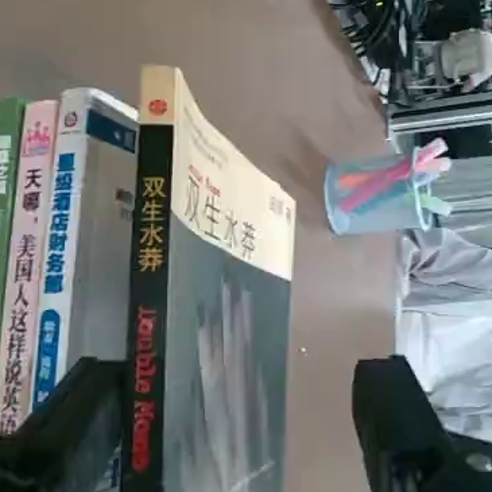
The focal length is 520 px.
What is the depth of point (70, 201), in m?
0.181
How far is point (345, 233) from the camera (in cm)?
61.5
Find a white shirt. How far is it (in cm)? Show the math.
Pixel: (471, 54)
Opposite edges: (471, 30), (471, 82)
Span in the image = 82 - 30 = 52 px
Physical span ~ 48.5 cm
Depth = focal length * physical span / span in the image = 520 * 48.5 / 52 = 485.0 cm
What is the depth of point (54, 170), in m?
0.186
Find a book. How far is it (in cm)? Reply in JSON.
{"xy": [10, 109], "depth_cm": 20.0}
